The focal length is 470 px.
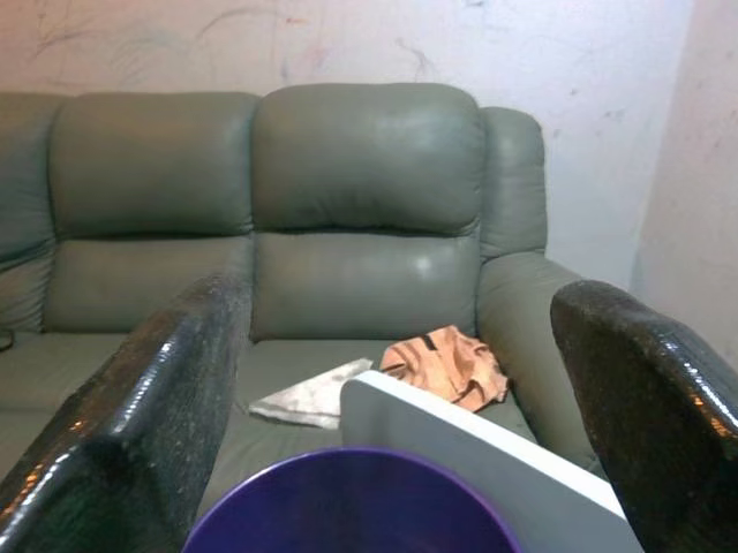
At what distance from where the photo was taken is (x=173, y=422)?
0.213 ft

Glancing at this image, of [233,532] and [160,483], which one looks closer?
[160,483]

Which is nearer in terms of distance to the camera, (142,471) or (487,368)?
(142,471)

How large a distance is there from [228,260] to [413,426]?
29.35 inches

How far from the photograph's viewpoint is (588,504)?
371mm

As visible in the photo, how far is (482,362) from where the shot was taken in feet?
2.822

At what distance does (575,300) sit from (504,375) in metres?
0.832

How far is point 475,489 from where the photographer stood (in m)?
0.446

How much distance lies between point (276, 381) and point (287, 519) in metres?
0.432

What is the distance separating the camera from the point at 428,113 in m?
1.052

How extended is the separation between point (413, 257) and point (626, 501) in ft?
3.235

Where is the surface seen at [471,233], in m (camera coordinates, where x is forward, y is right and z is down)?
(1.090, 0.239, -0.086)

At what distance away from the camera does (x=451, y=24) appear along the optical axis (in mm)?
1212

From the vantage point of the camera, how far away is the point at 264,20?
1.237 meters

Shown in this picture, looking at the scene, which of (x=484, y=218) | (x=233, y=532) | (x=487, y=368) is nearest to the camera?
(x=233, y=532)

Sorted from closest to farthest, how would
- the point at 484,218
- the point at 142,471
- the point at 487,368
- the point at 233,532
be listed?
the point at 142,471 → the point at 233,532 → the point at 487,368 → the point at 484,218

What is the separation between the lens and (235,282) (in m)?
0.095

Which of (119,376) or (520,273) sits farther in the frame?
(520,273)

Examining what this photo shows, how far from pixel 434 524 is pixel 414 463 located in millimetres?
62

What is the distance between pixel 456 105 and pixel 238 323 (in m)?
1.088

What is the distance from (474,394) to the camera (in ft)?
2.647

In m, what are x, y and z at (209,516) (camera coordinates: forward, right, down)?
(0.414, -0.142, 0.220)

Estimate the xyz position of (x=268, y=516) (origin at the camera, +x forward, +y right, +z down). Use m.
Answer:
(0.464, -0.100, 0.247)
